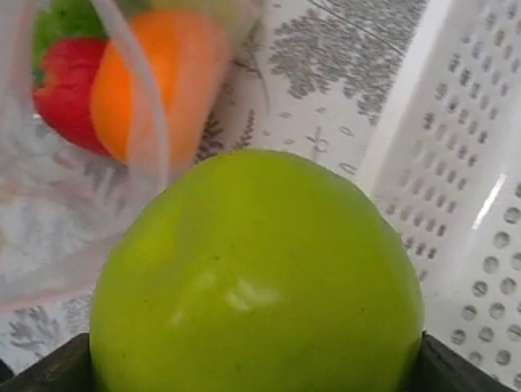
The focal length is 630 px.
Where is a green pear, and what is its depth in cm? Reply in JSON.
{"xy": [255, 312], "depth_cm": 10.8}
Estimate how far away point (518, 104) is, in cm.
27.8
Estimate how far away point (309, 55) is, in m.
0.342
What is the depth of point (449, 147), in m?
0.257
